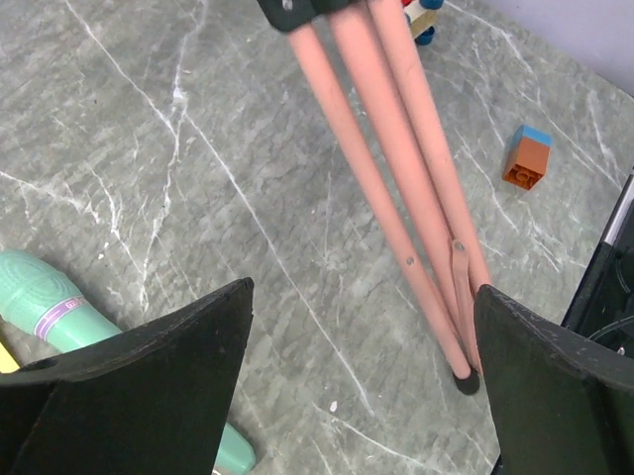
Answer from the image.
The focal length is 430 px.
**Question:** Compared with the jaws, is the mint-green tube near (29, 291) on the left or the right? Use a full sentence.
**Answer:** Relative to my fingers, the mint-green tube near (29, 291) is on my left.

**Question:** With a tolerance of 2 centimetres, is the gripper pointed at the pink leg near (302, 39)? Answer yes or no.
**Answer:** No.

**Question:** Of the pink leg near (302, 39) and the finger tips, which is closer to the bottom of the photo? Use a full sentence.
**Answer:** The finger tips are nearer the bottom of the photo than the pink leg near (302, 39).

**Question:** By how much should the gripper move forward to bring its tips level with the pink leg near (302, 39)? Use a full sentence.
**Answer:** Moving straight along its axis, the tool tip reaches the level of the pink leg near (302, 39) after 10.6 centimetres.

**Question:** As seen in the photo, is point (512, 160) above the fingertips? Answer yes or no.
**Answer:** Yes.

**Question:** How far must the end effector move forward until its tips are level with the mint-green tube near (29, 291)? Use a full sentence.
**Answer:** The gripper's remaining advance to be level with the mint-green tube near (29, 291) is 7.2 centimetres.

